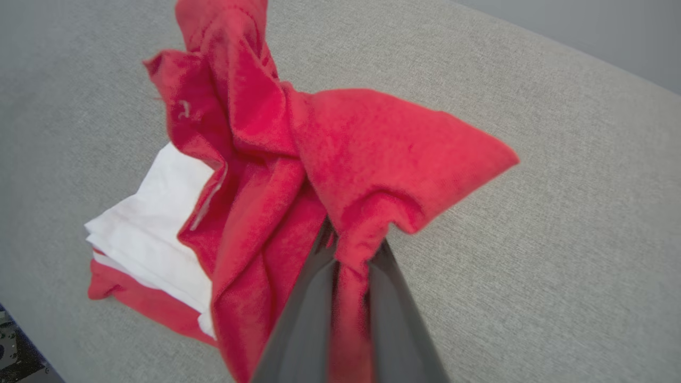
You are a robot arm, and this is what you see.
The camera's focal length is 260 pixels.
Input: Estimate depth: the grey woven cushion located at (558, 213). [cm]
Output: 18.0 centimetres.
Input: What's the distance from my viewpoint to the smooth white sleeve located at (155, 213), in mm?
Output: 164 millimetres.
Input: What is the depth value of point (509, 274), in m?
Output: 0.166 metres.
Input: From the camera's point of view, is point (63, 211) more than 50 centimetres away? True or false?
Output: False.
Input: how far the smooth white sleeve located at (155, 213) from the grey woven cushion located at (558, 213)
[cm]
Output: 27.2 centimetres.
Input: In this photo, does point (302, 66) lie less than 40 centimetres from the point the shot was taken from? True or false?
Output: True.
